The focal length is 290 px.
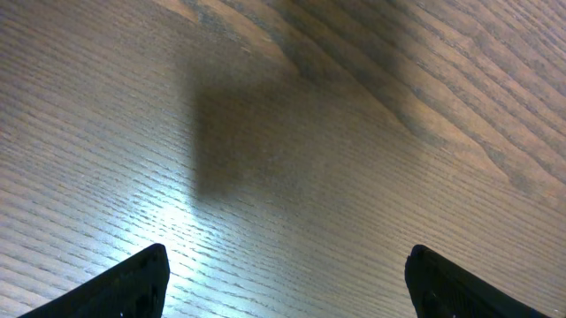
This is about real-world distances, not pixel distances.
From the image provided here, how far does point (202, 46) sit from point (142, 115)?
0.048 meters

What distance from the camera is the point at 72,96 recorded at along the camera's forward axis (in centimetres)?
14.4

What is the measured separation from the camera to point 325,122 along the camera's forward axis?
167 millimetres

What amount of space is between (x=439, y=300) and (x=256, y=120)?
0.118 meters

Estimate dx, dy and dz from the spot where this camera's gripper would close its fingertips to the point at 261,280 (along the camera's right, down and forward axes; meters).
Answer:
(-0.013, 0.039, 0.075)

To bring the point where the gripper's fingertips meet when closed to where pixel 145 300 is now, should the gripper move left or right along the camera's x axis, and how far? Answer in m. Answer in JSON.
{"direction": "left", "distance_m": 0.041}

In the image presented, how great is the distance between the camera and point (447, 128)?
0.180 m

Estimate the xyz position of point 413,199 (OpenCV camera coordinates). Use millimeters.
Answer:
(81, 25, 182)

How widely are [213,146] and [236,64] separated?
0.046 meters

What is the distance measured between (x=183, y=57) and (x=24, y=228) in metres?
0.121

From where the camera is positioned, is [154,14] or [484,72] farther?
[484,72]

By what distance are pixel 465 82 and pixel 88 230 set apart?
236 mm

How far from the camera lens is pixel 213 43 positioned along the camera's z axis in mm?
152

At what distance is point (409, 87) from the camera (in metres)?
0.173

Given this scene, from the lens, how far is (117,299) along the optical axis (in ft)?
0.233

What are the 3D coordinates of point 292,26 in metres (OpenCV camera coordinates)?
(0.004, -0.073, 0.158)

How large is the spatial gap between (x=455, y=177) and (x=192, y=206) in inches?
6.49

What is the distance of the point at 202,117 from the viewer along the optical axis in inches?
6.12

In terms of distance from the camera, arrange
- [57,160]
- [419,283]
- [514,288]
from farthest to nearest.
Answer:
[514,288] → [57,160] → [419,283]

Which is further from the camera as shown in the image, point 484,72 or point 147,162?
point 484,72

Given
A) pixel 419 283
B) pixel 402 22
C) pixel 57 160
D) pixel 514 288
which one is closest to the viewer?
pixel 419 283

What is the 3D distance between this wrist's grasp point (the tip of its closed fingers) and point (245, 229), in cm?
7.4

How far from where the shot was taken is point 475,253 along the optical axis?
194 millimetres

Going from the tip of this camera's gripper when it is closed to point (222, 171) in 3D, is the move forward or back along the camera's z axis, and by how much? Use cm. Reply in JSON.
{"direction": "forward", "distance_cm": 6.5}

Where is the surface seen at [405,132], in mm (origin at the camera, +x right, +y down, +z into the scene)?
(74, -17, 176)

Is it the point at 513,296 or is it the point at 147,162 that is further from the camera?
the point at 513,296

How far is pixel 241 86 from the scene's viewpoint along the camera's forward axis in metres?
0.157
